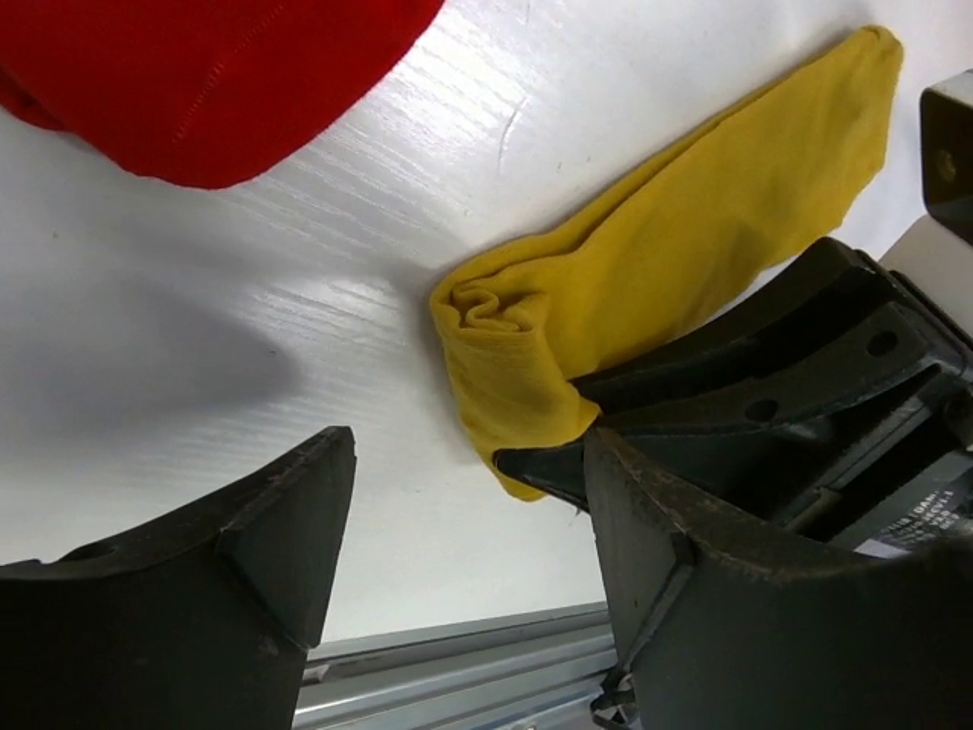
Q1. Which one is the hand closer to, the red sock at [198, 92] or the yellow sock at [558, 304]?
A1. yellow sock

